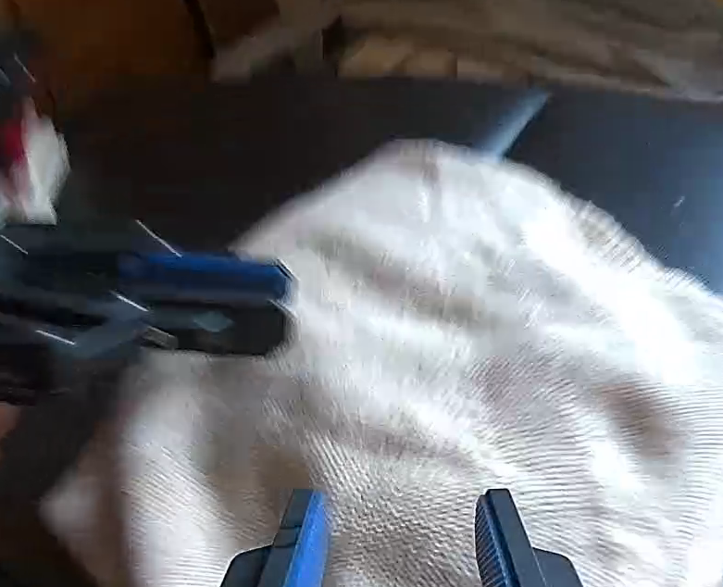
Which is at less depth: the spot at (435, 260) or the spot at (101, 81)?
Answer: The spot at (435, 260) is the nearer one.
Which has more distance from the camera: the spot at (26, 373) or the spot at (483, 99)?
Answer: That's the spot at (483, 99).
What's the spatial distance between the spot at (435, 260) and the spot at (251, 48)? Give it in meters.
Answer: Approximately 0.817 m.
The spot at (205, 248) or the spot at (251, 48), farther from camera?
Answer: Probably the spot at (251, 48).
